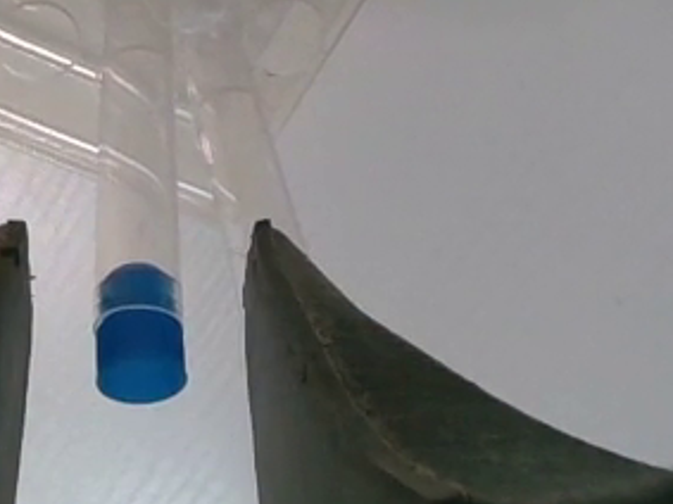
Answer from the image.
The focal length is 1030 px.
deeper object, pixel <662, 457> vs pixel <453, 72> - Pixel <662, 457>.
deeper object, pixel <429, 445> vs pixel <151, 27> - Pixel <151, 27>.
distance from pixel <151, 27> to pixel <429, 445> - 5.5 inches.
